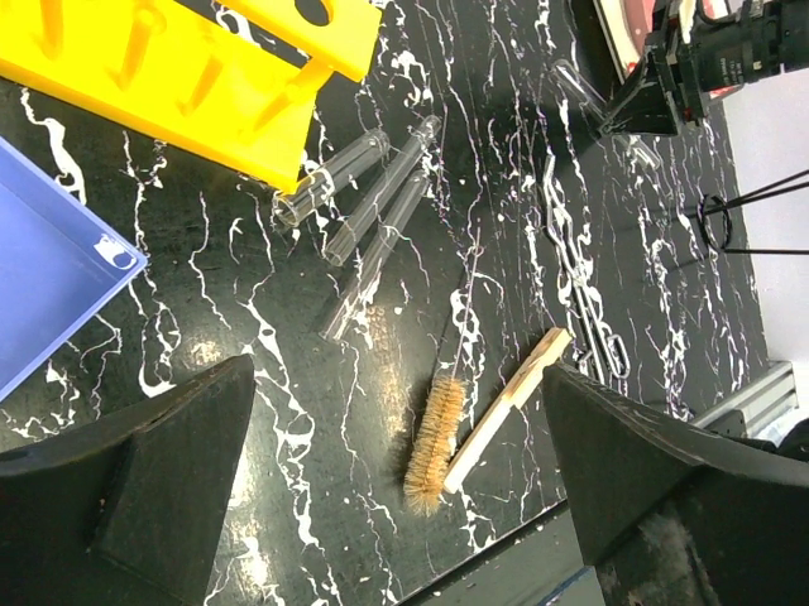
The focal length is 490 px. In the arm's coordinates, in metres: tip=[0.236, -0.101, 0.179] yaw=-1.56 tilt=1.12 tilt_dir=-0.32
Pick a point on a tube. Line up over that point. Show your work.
Tube: pixel (344, 243)
Spot straight below the gripper: (238, 375)
Gap right in the image: about 0.065 m
Gap up in the image: about 0.091 m
Image right, in the arm's axes = (cos(yaw), sin(yaw)) = (cos(-1.56), sin(-1.56)) = (0.011, -1.000)
Image up, in the arm's axes = (-sin(yaw), cos(yaw)) = (1.000, 0.011)
Move = gap right * image right + gap up * image up = 0.065 * (0.011, -1.000) + 0.091 * (1.000, 0.011) = (0.092, -0.064) m
Target = tip + move = (0.236, -0.101) + (0.092, -0.064) = (0.328, -0.165) m
Distance to move = sqrt(0.092^2 + (-0.064)^2) = 0.112 m
Lined up before the move (within 0.02 m)? 0.112 >= 0.02, so no
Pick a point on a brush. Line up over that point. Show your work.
Brush: pixel (427, 463)
Spot straight below the gripper: (238, 375)
Gap right in the image: about 0.126 m
Gap up in the image: about -0.057 m
Image right, in the arm's axes = (cos(yaw), sin(yaw)) = (cos(-1.56), sin(-1.56)) = (0.011, -1.000)
Image up, in the arm's axes = (-sin(yaw), cos(yaw)) = (1.000, 0.011)
Move = gap right * image right + gap up * image up = 0.126 * (0.011, -1.000) + (-0.057) * (1.000, 0.011) = (-0.056, -0.127) m
Target = tip + move = (0.236, -0.101) + (-0.056, -0.127) = (0.180, -0.228) m
Distance to move = sqrt((-0.056)^2 + (-0.127)^2) = 0.139 m
Lined up before the move (within 0.02 m)? 0.139 >= 0.02, so no
